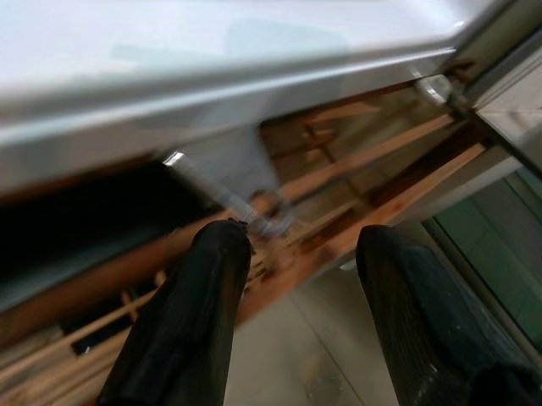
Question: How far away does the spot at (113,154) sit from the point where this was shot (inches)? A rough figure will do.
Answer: 4 inches.

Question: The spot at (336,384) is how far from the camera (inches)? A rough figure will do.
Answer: 32 inches.

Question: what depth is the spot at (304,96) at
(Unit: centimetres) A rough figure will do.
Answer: 15 centimetres.

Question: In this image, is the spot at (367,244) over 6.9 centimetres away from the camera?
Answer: Yes.

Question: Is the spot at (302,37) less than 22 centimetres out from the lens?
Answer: Yes.

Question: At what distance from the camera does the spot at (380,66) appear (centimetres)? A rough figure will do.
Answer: 17 centimetres.

